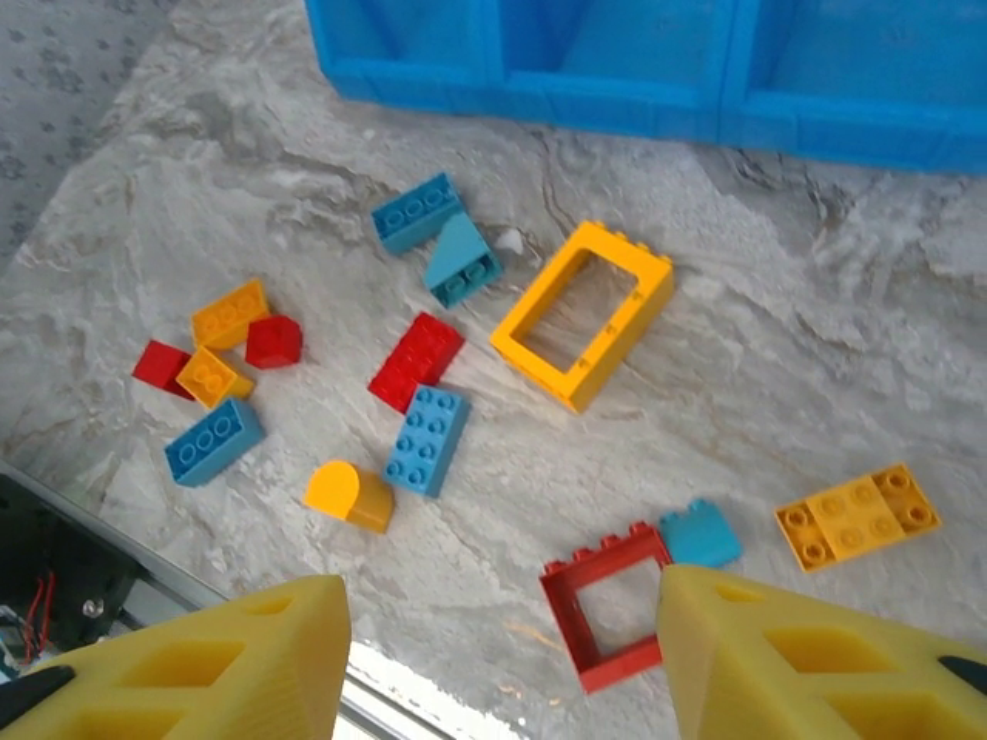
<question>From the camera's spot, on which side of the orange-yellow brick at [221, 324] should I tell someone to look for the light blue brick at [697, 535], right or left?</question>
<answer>right</answer>
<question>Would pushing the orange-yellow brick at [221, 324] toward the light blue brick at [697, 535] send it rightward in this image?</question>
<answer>yes</answer>
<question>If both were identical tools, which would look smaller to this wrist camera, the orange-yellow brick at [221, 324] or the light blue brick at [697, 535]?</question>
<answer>the orange-yellow brick</answer>
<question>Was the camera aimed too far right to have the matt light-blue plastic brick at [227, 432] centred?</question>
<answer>yes</answer>
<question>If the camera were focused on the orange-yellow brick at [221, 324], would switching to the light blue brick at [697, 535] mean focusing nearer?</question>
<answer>yes</answer>
